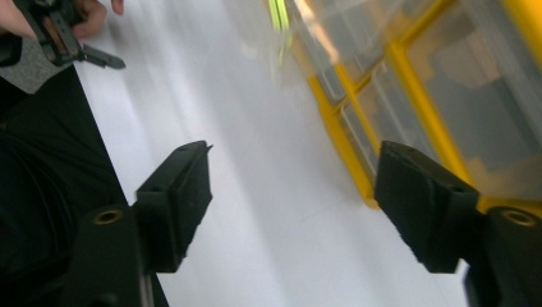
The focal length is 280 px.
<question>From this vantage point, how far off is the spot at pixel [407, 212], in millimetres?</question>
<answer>About 86 millimetres</answer>
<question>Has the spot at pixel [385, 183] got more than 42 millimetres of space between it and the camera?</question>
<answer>Yes</answer>
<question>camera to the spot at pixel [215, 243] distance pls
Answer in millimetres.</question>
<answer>About 389 millimetres</answer>
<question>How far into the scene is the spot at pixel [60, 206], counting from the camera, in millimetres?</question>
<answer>About 403 millimetres</answer>
